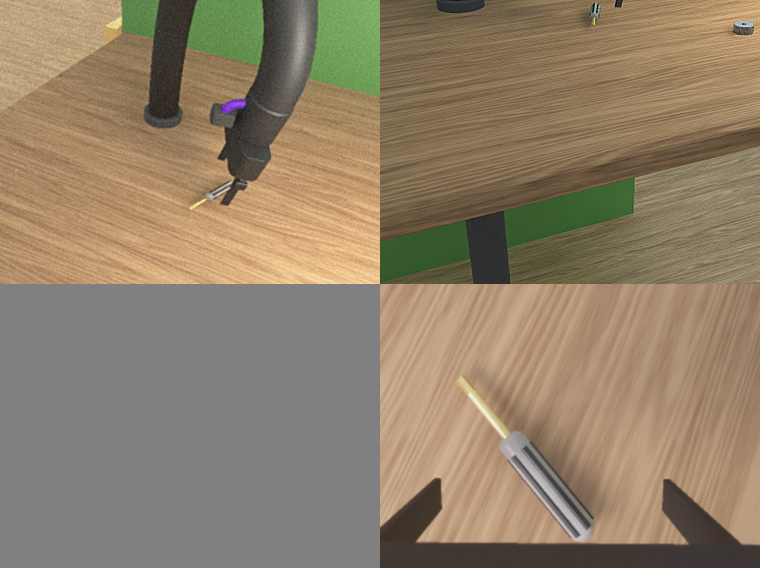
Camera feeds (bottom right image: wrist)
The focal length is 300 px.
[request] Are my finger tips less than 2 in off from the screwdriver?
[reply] yes
